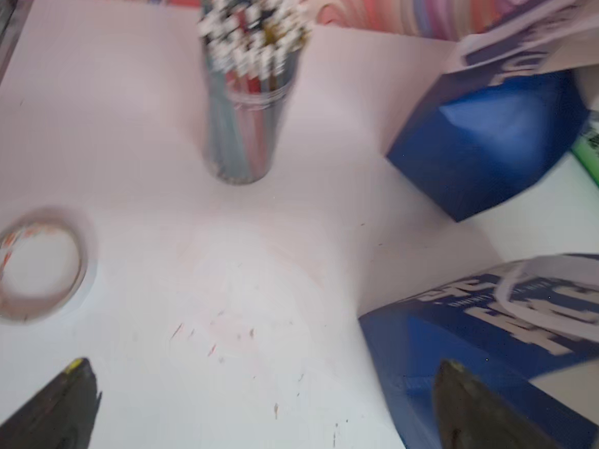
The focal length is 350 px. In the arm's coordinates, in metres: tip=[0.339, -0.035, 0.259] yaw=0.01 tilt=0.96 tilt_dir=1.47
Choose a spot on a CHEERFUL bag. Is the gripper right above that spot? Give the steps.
CHEERFUL bag: at (513, 340)
Going straight down, the gripper lands at: (217, 378)
Gap right in the picture ≈ 0.156 m
Gap up in the picture ≈ 0.017 m
Picture right, in the arm's axes = (cos(yaw), sin(yaw)) = (cos(0.01), sin(0.01)) = (1.000, 0.010)
Picture up, in the arm's axes = (-sin(yaw), cos(yaw)) = (-0.010, 1.000)
Move = gap right × picture right + gap up × picture up = 0.156 × (1.000, 0.010) + 0.017 × (-0.010, 1.000) = (0.156, 0.019) m
New position = tip + move = (0.339, -0.035) + (0.156, 0.019) = (0.495, -0.016) m
Length of the move = √(0.156² + 0.019²) = 0.157 m
Lined up (within 0.02 m)? 0.157 ≥ 0.02, so no
